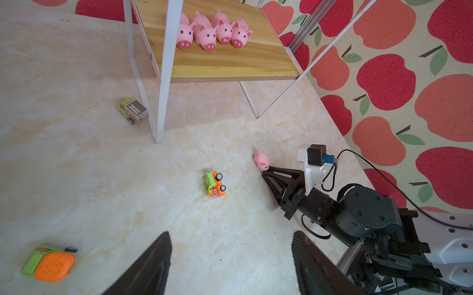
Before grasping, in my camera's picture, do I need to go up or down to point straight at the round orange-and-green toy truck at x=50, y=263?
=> Down.
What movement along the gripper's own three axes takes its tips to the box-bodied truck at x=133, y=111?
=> Left: 17.3 cm, up: 0.4 cm, forward: 22.9 cm.
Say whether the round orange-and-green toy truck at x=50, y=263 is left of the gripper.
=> Yes.
